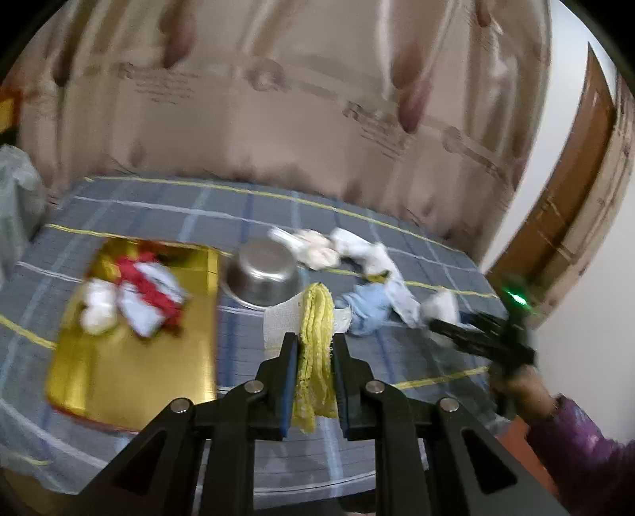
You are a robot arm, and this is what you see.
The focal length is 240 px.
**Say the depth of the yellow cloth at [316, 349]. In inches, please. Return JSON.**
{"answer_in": 4.5}

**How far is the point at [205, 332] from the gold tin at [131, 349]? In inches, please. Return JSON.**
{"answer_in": 3.8}

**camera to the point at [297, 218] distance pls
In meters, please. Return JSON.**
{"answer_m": 0.520}

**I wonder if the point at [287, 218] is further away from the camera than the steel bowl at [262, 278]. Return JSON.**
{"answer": true}

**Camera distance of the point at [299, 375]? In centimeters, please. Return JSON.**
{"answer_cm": 10.5}

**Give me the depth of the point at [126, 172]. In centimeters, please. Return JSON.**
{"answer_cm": 44.6}

